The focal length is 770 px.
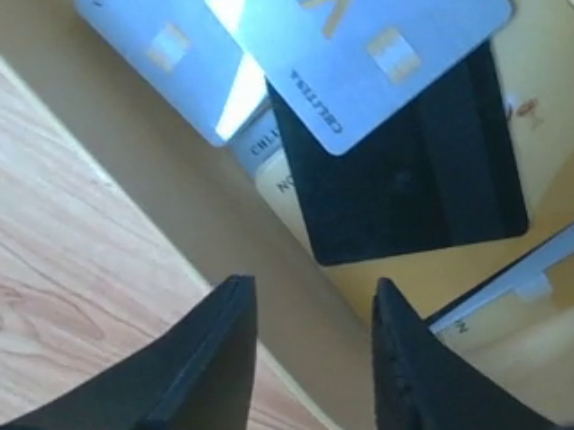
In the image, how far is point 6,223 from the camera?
0.246m

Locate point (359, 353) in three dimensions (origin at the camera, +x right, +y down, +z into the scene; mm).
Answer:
(19, 35, 195)

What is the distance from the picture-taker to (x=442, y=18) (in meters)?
0.163

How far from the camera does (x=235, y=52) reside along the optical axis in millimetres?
184

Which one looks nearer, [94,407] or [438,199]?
[94,407]

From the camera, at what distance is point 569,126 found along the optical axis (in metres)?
0.163

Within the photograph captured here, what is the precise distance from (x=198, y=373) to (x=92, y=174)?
14.5 centimetres

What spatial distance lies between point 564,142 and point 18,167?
159 millimetres

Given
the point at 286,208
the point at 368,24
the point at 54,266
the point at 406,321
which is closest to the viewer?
the point at 406,321

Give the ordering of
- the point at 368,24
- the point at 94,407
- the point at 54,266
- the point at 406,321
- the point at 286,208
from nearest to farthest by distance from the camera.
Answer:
the point at 94,407 → the point at 406,321 → the point at 368,24 → the point at 286,208 → the point at 54,266

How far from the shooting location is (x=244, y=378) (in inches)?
5.14

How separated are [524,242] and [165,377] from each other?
10.9 centimetres

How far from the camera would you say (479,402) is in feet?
0.277

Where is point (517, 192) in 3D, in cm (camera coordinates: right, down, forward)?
(5.2, -0.5, 17.1)

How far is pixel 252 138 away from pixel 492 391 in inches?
4.66

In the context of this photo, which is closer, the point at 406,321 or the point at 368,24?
the point at 406,321

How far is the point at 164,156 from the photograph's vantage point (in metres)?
0.189

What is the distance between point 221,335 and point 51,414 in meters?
0.031

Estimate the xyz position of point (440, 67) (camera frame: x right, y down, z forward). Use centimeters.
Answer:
(3.4, -3.3, 16.7)

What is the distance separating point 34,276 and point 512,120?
0.157 meters

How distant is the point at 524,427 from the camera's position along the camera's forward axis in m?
0.076

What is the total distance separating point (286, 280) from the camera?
19.1 centimetres
